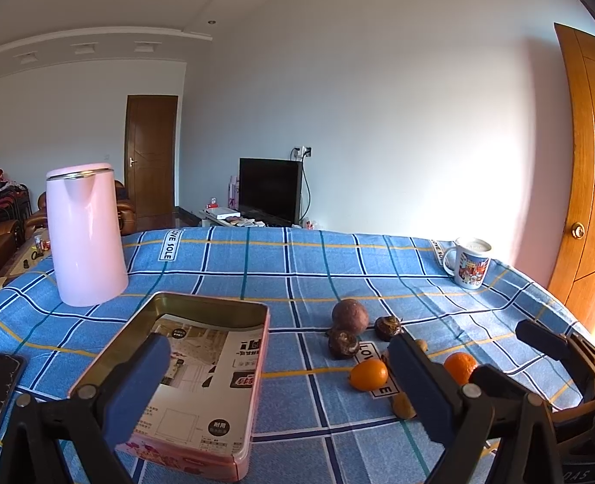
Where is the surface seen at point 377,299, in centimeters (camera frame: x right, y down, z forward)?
(13.7, 9.7, 43.1)

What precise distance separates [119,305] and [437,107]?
4.941 ft

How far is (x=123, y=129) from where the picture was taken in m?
3.206

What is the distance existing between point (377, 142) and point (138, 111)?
3830 mm

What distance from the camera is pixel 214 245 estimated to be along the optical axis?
0.503 meters

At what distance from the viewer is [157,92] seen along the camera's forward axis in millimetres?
3386

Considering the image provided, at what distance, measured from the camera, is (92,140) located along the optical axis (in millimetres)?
2879

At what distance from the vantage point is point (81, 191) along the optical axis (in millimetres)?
271

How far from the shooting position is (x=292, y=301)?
0.402 m

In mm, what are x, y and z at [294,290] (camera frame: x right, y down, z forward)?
(-4, 81, 442)

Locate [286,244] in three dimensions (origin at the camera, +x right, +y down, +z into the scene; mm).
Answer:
(-22, 4, 534)

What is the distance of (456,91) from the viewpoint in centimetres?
100.0

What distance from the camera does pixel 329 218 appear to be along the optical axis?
180.3cm

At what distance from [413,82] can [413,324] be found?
137.3 cm

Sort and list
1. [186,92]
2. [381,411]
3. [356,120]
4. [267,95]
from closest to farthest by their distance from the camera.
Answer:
[381,411] → [356,120] → [267,95] → [186,92]

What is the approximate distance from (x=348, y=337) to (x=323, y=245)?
0.275 meters

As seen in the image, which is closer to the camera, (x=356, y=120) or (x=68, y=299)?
(x=68, y=299)

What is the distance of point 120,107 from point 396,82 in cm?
393.4

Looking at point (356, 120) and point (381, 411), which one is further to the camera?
point (356, 120)

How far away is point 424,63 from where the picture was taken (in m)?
1.080

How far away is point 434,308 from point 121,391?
460 mm

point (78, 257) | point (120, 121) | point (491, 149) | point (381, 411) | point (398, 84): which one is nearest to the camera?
point (381, 411)

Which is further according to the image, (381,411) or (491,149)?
(491,149)
